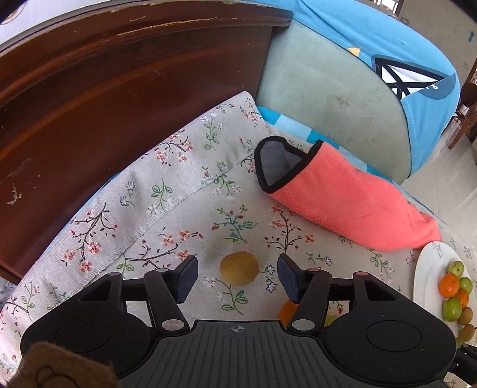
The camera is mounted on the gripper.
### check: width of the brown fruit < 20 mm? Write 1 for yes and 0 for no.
0

